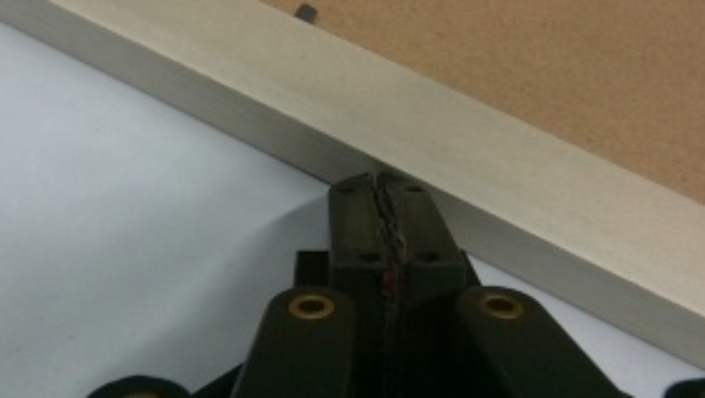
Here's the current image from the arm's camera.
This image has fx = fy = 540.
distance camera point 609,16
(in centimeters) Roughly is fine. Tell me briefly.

Seen from the camera, point 609,16 lies at a depth of 18cm.

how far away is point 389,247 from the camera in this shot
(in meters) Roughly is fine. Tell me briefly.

Seen from the camera, point 389,247 lies at a depth of 0.08m.

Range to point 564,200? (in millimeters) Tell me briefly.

Along the camera's viewing axis, point 564,200 is 107mm out.

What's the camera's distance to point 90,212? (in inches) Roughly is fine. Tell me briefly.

In camera coordinates, point 90,212 has a depth of 4in.

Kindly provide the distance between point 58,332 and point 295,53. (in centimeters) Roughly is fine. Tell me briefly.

The distance from point 58,332 to point 295,53 is 7cm.

